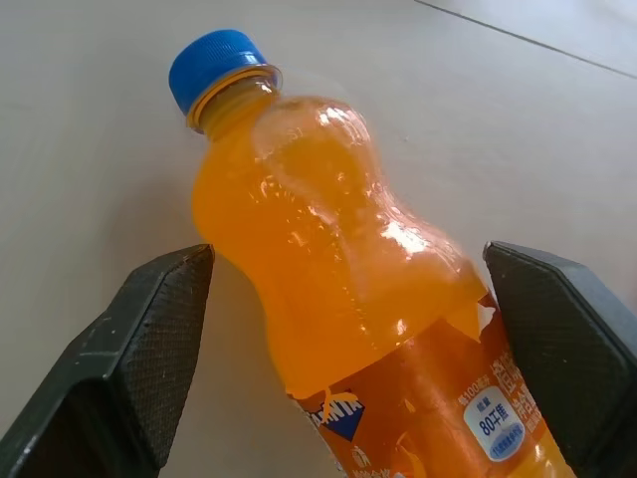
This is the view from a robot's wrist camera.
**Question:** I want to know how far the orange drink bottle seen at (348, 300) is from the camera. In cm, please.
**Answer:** I'd say 9 centimetres.

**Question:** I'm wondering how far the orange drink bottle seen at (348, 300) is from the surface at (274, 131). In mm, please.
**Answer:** They're about 43 millimetres apart.

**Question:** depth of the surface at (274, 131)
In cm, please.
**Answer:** Its depth is about 9 centimetres.

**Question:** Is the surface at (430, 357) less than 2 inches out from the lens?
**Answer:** no

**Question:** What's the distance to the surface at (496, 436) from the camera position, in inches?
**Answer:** 3 inches from the camera.

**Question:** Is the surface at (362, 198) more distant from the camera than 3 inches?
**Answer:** yes

